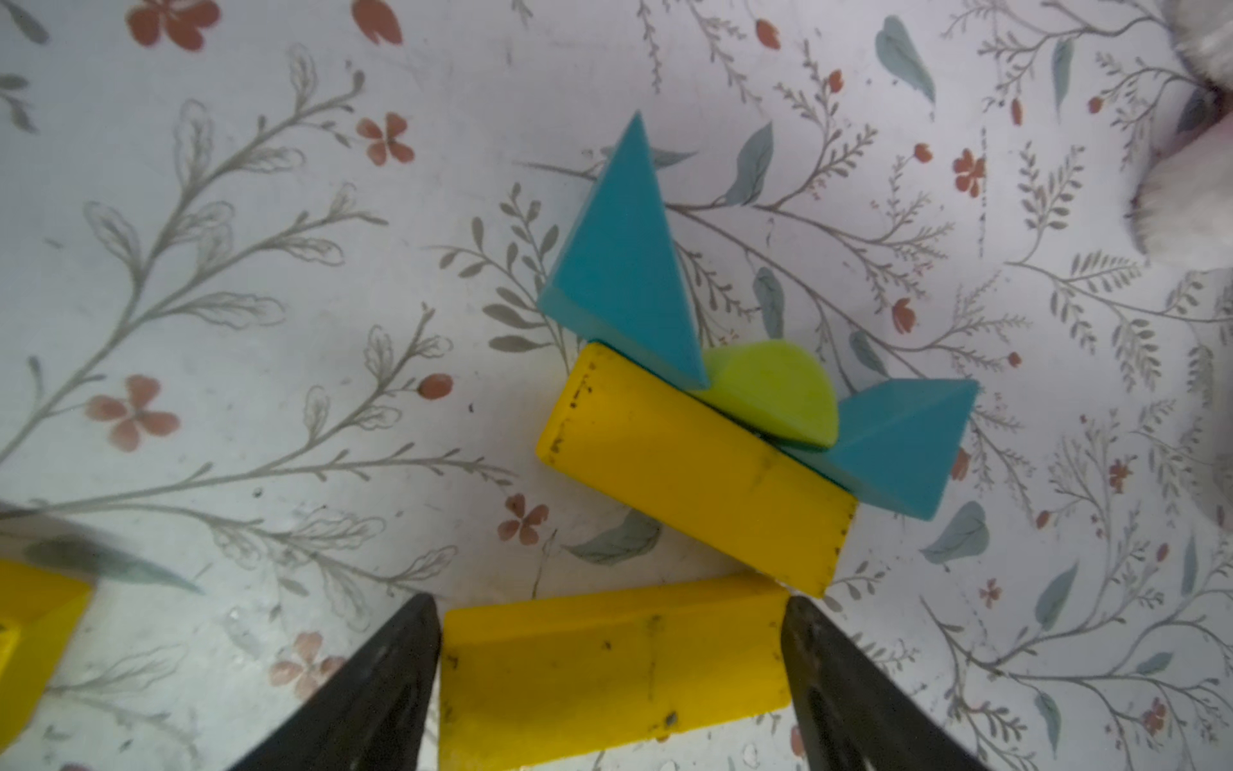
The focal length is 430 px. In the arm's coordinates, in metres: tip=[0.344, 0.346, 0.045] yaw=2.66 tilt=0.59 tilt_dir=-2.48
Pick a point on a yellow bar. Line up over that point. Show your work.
Yellow bar: pixel (611, 669)
Spot straight below the gripper: (601, 606)
Gap right in the picture ≈ 0.001 m
Gap up in the picture ≈ -0.013 m
Picture right, in the arm's axes = (cos(yaw), sin(yaw)) = (cos(2.66), sin(2.66)) = (-0.886, 0.463)
Picture up, in the arm's axes = (-sin(yaw), cos(yaw)) = (-0.463, -0.886)
Move = gap right × picture right + gap up × picture up = 0.001 × (-0.886, 0.463) + (-0.013) × (-0.463, -0.886) = (0.005, 0.012) m
Goal = tip + move = (0.344, 0.346) + (0.005, 0.012) = (0.349, 0.358) m
Length of the move = √(0.005² + 0.012²) = 0.013 m
Already lined up (within 0.02 m)? 0.013 < 0.02, so yes
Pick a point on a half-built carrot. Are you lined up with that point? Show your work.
Half-built carrot: pixel (693, 466)
Spot straight below the gripper: (601, 606)
Gap right in the picture ≈ 0.023 m
Gap up in the picture ≈ 0.031 m
Picture right, in the arm's axes = (cos(yaw), sin(yaw)) = (cos(2.66), sin(2.66)) = (-0.886, 0.463)
Picture up, in the arm's axes = (-sin(yaw), cos(yaw)) = (-0.463, -0.886)
Move = gap right × picture right + gap up × picture up = 0.023 × (-0.886, 0.463) + 0.031 × (-0.463, -0.886) = (-0.035, -0.017) m
Goal = tip + move = (0.344, 0.346) + (-0.035, -0.017) = (0.309, 0.329) m
Length of the move = √((-0.035)² + (-0.017)²) = 0.039 m
Lined up (within 0.02 m)? 0.039 ≥ 0.02, so no
